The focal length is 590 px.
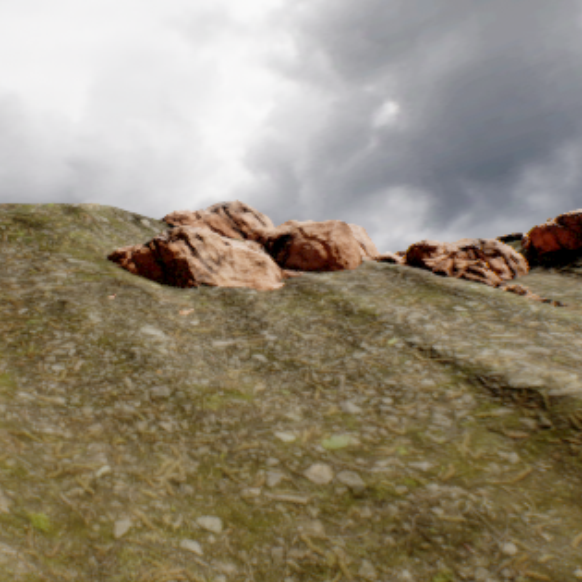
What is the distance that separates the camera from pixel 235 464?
1136 inches

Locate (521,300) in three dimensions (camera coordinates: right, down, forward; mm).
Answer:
(18037, 288, 50795)

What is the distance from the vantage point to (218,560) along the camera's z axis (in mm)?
23274

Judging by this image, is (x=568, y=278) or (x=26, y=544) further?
(x=568, y=278)

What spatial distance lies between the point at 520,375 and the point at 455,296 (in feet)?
51.6

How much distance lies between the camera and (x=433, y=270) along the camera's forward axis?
58742 mm

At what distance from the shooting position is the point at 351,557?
2381 cm

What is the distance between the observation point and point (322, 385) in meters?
36.8

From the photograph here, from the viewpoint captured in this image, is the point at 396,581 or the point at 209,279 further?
the point at 209,279

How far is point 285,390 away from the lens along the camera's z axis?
35901 mm

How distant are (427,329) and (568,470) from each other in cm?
1611

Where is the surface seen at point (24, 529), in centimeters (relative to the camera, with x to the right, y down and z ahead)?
(-1004, 876, 2255)

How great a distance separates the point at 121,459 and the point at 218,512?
18.8ft

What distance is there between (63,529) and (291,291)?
3233 cm

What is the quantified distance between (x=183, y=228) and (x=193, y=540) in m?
40.3

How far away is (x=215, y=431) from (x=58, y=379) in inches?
416

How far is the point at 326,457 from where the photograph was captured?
97.1 feet

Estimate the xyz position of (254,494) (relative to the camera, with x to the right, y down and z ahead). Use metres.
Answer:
(-1.80, 8.47, 26.94)

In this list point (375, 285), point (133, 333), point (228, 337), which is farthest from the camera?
point (375, 285)

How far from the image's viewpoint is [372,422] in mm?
32713

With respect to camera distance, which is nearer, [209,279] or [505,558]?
[505,558]

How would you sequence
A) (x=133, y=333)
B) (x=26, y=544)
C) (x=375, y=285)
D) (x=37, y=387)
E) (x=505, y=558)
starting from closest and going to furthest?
(x=26, y=544) → (x=505, y=558) → (x=37, y=387) → (x=133, y=333) → (x=375, y=285)

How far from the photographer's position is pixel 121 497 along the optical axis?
84.2 ft
